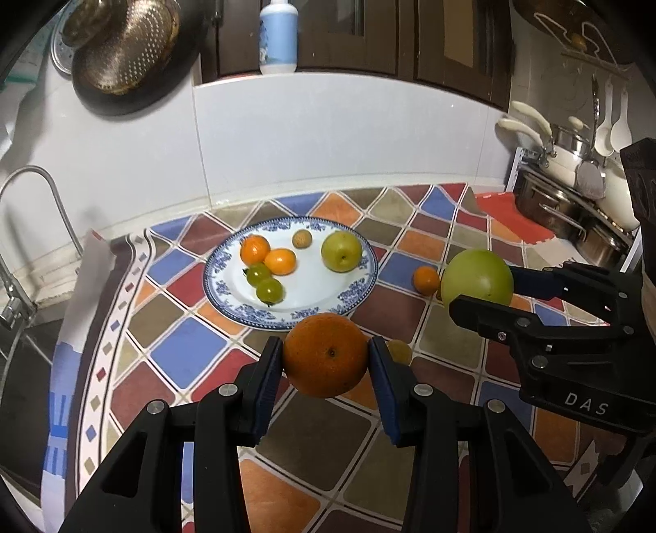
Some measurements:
Comparing the colourful tiled mat located at (184, 349) and point (396, 94), the smaller distance from the camera belongs to the colourful tiled mat located at (184, 349).
The Euclidean distance from the green apple located at (341, 251) to the colourful tiled mat located at (184, 349) measures 201 mm.
The green apple located at (341, 251) sits 284 mm from the camera.
From the lens, the blue-and-white plate located at (230, 295) is about 269 mm away.
The distance between the lens and point (118, 251) is 327 mm.
A straight line from the blue-and-white plate located at (230, 295) to the small yellowish fruit located at (399, 351) would be 187 mm long.
The camera sees point (191, 156) at a depth of 315 mm.
A straight line from point (378, 126) to point (187, 349) would be 436 mm long.
